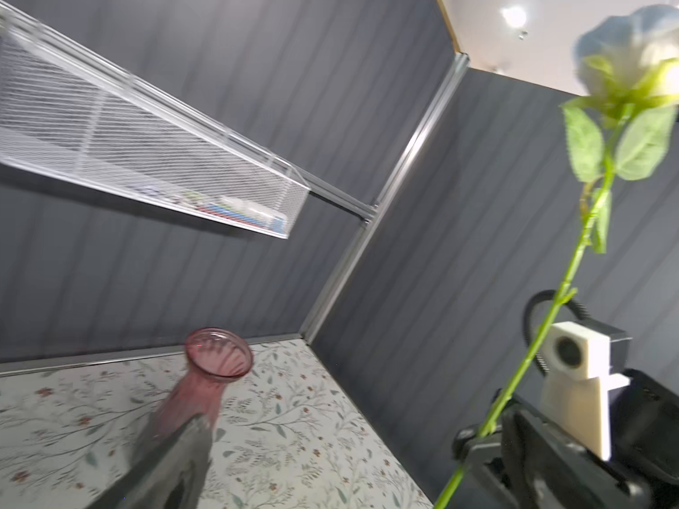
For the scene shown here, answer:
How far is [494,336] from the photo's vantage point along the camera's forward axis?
709mm

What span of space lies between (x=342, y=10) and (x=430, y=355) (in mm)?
761

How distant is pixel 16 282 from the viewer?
478 millimetres

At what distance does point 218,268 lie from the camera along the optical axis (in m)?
0.698

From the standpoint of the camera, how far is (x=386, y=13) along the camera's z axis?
2.054 ft

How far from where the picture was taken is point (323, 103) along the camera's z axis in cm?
64.3

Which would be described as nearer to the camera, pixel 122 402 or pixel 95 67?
pixel 95 67

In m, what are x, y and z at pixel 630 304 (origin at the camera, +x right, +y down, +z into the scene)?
(0.589, 0.093, 0.566)

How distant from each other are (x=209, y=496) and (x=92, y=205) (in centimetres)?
46.2

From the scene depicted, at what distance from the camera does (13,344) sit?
20.37 inches

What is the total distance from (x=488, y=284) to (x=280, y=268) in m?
0.544

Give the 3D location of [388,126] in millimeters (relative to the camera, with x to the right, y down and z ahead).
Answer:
(137, -325, 809)

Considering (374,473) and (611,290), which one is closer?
(611,290)

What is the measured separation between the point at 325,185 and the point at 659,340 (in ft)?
2.465

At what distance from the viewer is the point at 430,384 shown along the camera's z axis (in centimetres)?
78.9

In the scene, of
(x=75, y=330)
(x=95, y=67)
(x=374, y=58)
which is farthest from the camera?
(x=374, y=58)

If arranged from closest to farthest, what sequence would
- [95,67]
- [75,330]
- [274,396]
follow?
[95,67] → [75,330] → [274,396]

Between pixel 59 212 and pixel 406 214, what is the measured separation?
75.2 cm

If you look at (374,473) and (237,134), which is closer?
(237,134)

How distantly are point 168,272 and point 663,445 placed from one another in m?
0.726

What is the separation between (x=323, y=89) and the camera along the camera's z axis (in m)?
0.625

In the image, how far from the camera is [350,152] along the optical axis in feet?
2.510

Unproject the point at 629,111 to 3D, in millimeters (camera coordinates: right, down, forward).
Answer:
(171, -79, 167)
